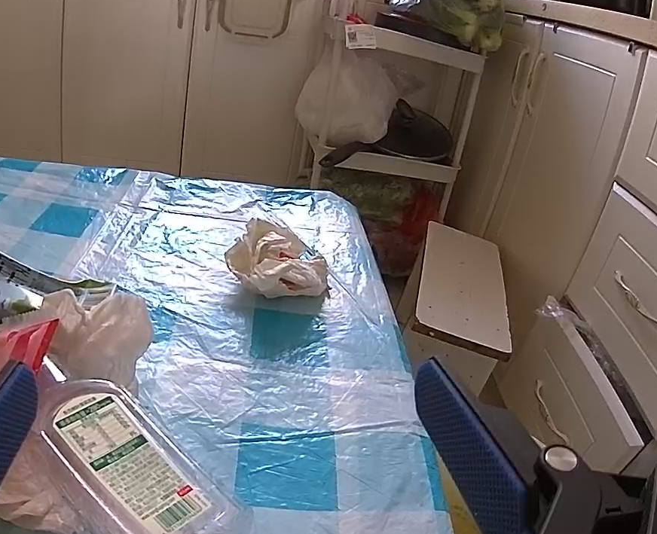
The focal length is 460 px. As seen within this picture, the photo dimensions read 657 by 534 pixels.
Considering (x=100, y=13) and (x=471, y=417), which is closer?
(x=471, y=417)

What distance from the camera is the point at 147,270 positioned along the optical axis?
361 millimetres

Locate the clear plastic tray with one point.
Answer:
[135, 472]

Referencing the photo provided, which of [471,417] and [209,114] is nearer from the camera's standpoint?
[471,417]

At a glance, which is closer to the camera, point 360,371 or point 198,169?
point 360,371

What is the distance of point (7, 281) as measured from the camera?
0.765 ft

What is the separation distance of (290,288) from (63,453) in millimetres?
227

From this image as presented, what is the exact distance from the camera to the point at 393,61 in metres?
1.036

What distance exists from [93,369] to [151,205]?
255 millimetres

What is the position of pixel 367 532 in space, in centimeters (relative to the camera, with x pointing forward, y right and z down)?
(21.4, 2.7, 13.8)

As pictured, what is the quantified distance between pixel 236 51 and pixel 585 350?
3.354 feet

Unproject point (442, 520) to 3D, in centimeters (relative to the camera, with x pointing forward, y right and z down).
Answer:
(22.7, 7.0, 13.9)

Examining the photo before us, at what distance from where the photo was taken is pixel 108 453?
16.0cm

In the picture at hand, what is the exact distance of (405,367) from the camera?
33.2 cm

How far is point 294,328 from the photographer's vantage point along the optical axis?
34.5cm

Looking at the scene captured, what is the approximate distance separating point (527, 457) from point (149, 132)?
1280mm

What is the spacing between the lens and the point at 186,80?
1.107 meters

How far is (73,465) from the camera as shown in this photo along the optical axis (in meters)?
0.150
